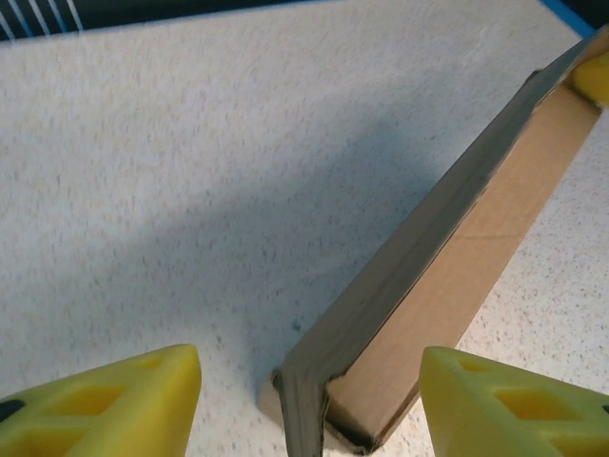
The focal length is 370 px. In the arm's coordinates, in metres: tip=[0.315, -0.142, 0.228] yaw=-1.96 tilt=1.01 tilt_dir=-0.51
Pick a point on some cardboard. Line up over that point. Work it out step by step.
Cardboard: pixel (345, 386)
Spot straight below the gripper: (287, 388)
Offset right in the image ≈ 0.022 m
Offset up in the image ≈ 0.001 m
Image right, in the arm's axes = (cos(yaw), sin(yaw)) = (cos(-1.96), sin(-1.96)) = (-0.379, -0.925)
Image up, in the arm's axes = (-sin(yaw), cos(yaw)) = (0.925, -0.379)
Move = offset right × image right + offset up × image up = 0.022 × (-0.379, -0.925) + 0.001 × (0.925, -0.379) = (-0.007, -0.021) m
Target = tip + move = (0.315, -0.142) + (-0.007, -0.021) = (0.308, -0.163) m
Length of the move = √((-0.007)² + (-0.021)²) = 0.022 m
Lined up to begin with (within 0.02 m)? 0.022 ≥ 0.02, so no
